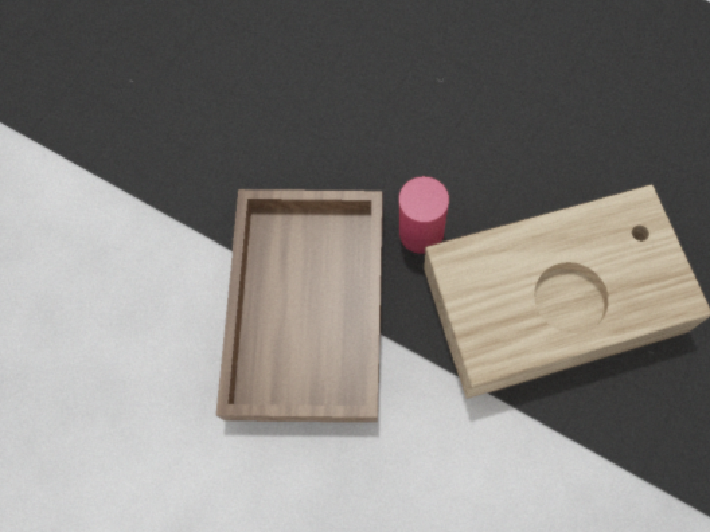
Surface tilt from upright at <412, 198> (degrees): 90 deg
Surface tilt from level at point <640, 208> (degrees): 0 deg
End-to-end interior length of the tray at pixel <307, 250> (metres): 0.08 m
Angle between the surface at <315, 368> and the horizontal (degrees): 0 deg
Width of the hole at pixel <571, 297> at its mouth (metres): 0.03 m
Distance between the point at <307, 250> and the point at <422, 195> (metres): 0.06 m
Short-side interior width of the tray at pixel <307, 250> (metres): 0.05 m
